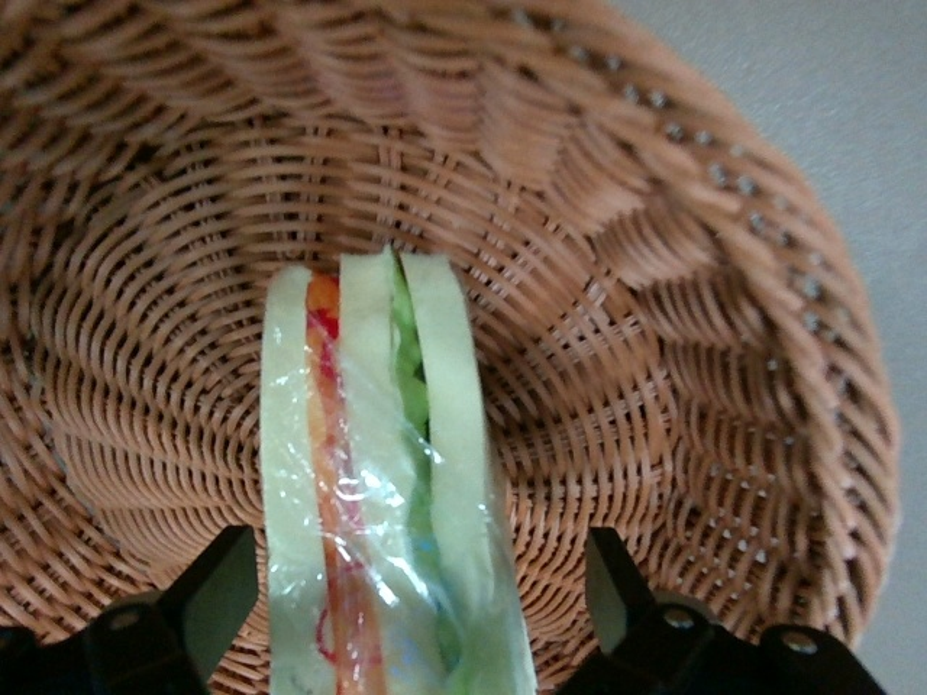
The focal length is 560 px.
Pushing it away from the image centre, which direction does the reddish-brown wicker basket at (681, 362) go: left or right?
right

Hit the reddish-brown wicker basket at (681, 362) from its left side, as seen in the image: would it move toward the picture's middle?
no

